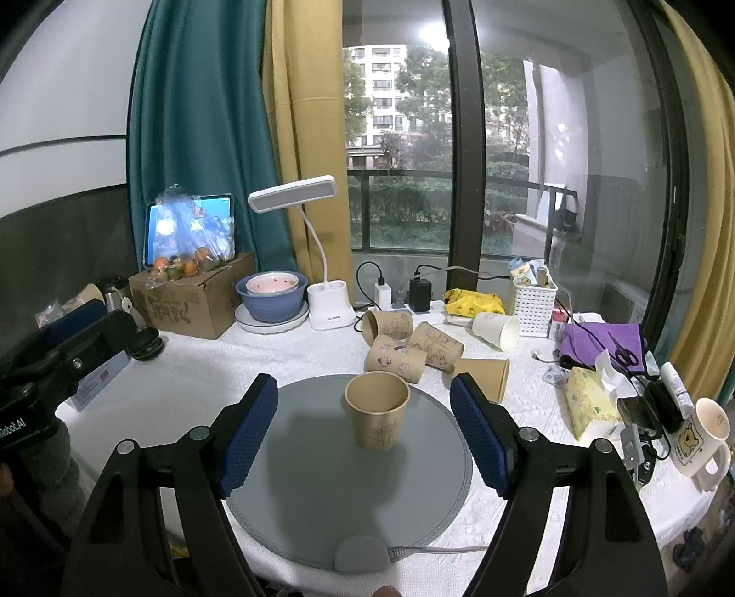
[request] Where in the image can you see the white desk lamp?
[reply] (329, 308)
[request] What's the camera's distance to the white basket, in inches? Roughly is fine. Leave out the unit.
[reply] 20
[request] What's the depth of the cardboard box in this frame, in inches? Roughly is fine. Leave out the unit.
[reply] 19
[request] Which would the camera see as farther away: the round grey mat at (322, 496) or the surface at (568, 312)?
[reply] surface at (568, 312)
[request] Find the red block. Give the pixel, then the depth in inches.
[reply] not in the image
